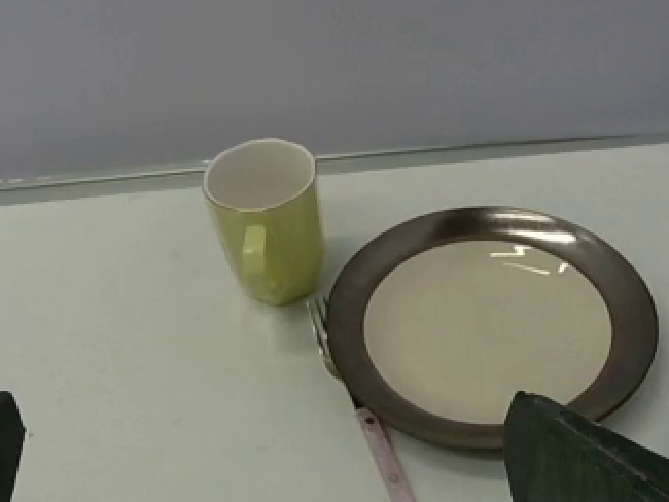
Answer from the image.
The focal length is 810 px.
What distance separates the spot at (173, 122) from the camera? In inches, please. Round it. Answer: Approx. 30 inches.
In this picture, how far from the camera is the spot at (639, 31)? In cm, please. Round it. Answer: Approx. 70 centimeters.
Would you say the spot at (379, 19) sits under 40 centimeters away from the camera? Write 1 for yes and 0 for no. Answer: 0
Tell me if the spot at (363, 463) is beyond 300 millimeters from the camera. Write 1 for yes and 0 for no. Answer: 1
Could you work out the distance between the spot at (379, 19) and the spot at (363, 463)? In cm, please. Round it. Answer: Approx. 37 centimeters.
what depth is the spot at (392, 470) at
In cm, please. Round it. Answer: Approx. 52 centimeters.
